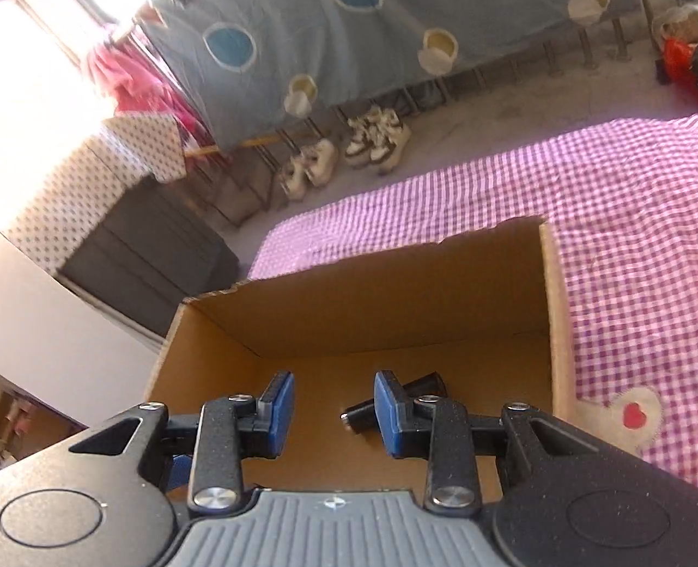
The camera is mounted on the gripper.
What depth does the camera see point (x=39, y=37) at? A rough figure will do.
125 cm
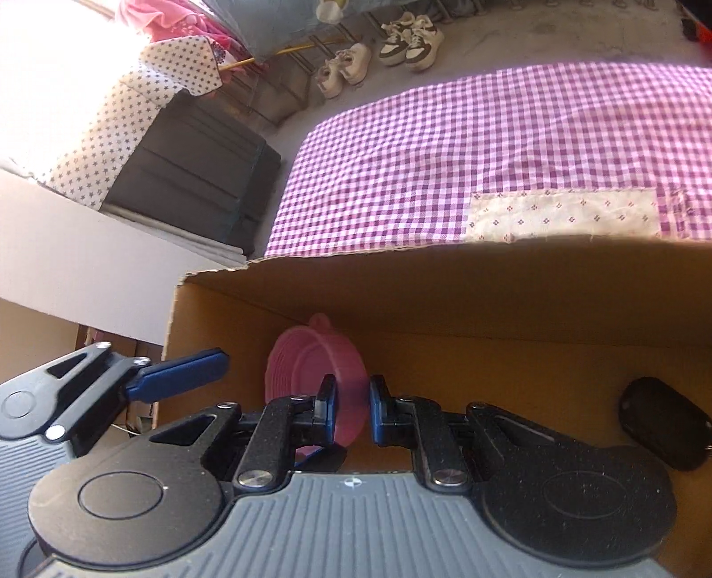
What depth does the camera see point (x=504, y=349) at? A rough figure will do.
16 cm
